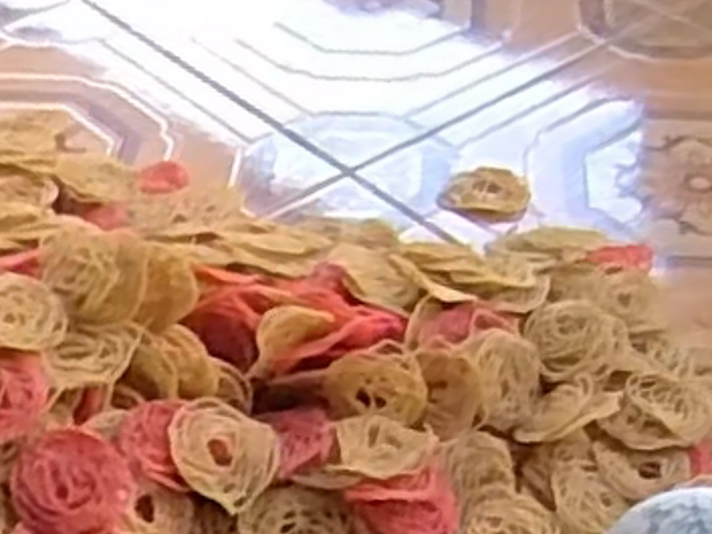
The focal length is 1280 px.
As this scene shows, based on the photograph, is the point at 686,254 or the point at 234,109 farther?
the point at 234,109

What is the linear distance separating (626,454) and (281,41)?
59.1 centimetres

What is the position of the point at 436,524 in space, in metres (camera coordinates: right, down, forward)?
(0.044, 0.141, 0.691)

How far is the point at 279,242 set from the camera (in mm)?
895

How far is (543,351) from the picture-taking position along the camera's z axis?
82.0 cm

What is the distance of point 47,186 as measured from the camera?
950 millimetres

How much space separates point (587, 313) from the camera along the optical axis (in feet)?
2.699

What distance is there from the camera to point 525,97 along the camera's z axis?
1127 mm

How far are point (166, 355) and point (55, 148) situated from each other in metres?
0.369

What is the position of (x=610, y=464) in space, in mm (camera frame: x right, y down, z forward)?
(152, 118, 754)

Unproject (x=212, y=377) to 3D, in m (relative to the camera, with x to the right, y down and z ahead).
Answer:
(-0.081, 0.064, 0.742)

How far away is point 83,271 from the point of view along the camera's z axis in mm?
737

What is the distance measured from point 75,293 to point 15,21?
0.625 meters

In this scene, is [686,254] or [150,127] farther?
[150,127]

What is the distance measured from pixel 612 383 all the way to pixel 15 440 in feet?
1.196

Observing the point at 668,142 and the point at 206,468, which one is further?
the point at 668,142

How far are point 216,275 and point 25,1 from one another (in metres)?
0.614

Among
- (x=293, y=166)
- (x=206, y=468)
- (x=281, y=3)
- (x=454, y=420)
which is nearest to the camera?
(x=206, y=468)

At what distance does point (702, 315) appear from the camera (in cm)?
87.3

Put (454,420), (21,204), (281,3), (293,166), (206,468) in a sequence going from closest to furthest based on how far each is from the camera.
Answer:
(206,468)
(454,420)
(21,204)
(293,166)
(281,3)

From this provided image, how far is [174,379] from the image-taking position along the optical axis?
735 millimetres

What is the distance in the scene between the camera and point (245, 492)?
2.234ft

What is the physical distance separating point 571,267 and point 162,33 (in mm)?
534
